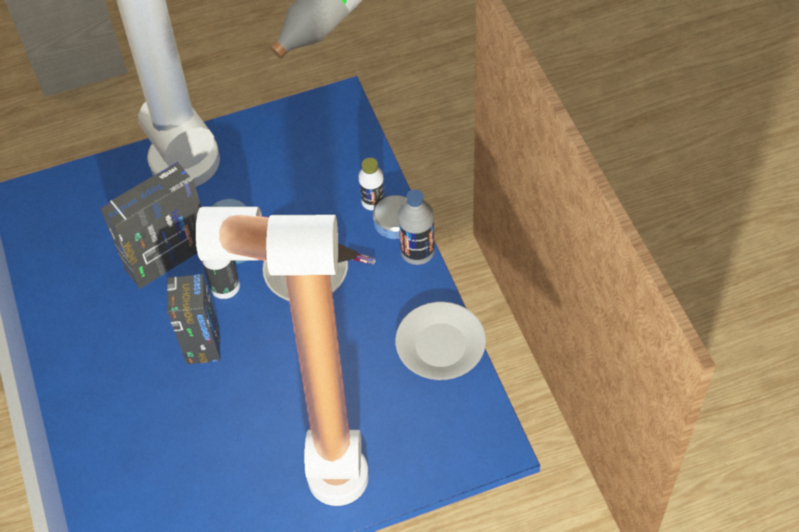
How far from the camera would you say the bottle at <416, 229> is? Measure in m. 2.28 m
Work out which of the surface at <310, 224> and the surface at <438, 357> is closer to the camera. the surface at <310, 224>
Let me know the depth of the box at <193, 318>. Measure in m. 2.15 m
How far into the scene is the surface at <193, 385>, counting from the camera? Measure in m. 2.25 m
